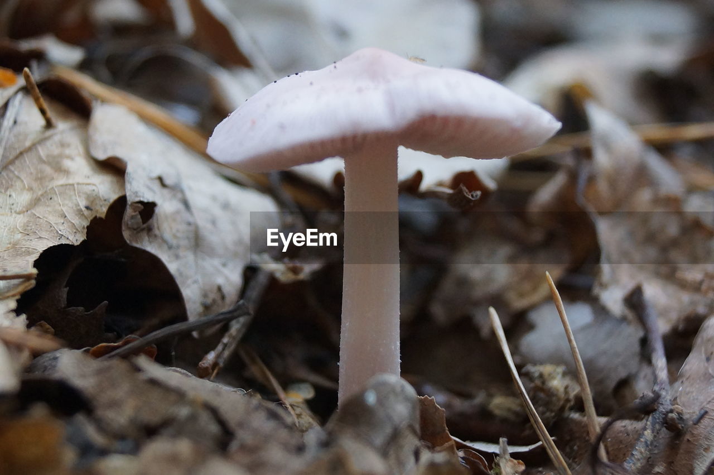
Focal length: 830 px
Work out how far the decaying leaf fragment at (178, 209) is from the camera's viewpoint.
a. 17.9 cm
b. 11.9 cm
c. 7.9 cm
b
Any idea how wide the mushroom stem at (370, 268) is in centimetres?
0.7 cm
For a two-finger grasp, how wide is the pine needle at (527, 400) in centimetres?
0.1 cm
